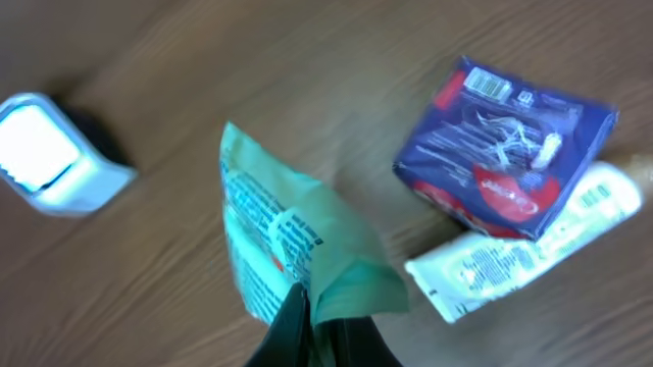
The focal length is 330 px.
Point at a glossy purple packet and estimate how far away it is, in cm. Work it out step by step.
Position in the image: (506, 141)
Edge pixels: (433, 99), (573, 187)
Apparent size = sqrt((573 - 433)^2 + (187 - 99)^2) = 165 px
Physical size: about 12.4 cm
Depth = focal length * physical size / apparent size = 330 * 12.4 / 165 = 24.8 cm
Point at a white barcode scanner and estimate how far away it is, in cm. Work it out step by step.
Position in the image: (55, 168)
Edge pixels: (21, 195), (78, 128)
Apparent size = sqrt((78 - 21)^2 + (195 - 128)^2) = 88 px
Physical size: about 10.0 cm
Depth = focal length * physical size / apparent size = 330 * 10.0 / 88 = 37.5 cm
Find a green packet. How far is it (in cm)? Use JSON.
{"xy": [300, 240], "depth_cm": 9.7}
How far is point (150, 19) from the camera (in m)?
0.424
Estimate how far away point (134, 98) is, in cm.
42.4
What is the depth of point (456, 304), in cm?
30.8
